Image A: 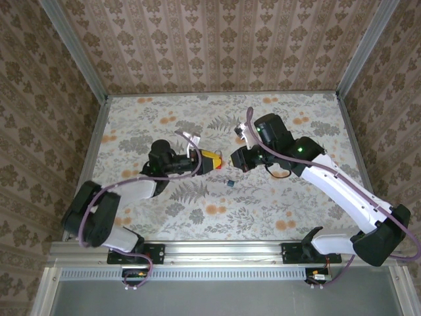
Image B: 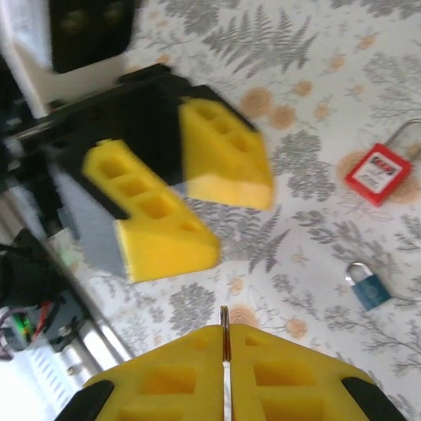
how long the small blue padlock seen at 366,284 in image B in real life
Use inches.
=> 1.7 inches.
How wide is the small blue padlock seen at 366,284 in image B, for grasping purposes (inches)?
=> 0.9 inches.
